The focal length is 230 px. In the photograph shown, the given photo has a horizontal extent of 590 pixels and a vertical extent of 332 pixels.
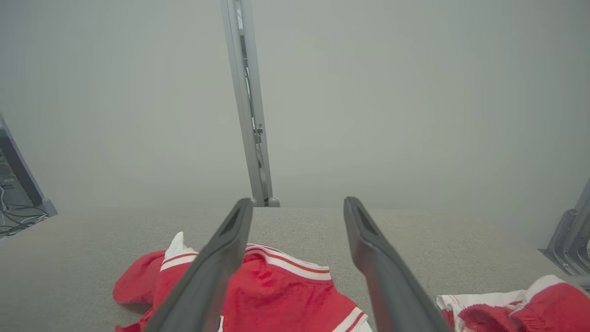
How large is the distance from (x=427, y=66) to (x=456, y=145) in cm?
23.6

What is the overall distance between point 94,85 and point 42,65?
0.660ft

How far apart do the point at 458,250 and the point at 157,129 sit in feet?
2.817

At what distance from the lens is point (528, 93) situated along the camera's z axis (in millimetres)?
545

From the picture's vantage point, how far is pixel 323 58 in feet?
1.960

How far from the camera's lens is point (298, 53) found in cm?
60.1

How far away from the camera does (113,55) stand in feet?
2.162

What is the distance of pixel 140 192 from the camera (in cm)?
87.0

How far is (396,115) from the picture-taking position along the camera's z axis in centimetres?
62.7

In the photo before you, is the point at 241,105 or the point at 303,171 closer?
the point at 241,105

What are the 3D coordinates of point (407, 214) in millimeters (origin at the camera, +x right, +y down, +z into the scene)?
(229, 59, 451)

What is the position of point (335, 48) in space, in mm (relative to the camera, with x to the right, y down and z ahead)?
(110, -354, 583)

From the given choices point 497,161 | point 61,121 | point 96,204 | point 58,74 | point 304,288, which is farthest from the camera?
point 96,204

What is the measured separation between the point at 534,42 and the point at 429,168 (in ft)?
1.252

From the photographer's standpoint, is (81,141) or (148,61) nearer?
(148,61)

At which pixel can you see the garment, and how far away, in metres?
(276, 295), 0.241 metres

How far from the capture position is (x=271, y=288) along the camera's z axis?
0.240 metres

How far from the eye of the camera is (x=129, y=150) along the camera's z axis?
793mm
